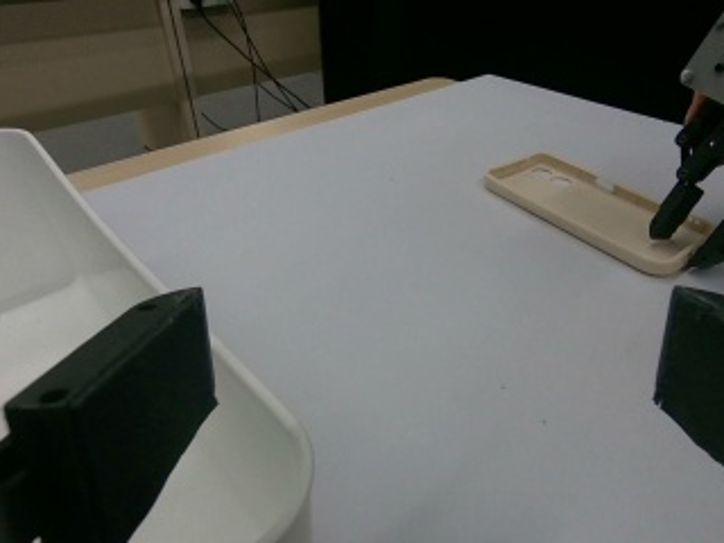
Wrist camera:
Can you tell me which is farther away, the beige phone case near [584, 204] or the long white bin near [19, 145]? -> The beige phone case.
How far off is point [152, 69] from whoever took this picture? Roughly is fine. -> 153 cm.
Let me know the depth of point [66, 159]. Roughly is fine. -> 205 cm.
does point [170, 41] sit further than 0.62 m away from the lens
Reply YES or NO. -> YES.
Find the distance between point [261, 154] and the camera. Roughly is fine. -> 47 cm.
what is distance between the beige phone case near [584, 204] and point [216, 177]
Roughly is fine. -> 31 cm.
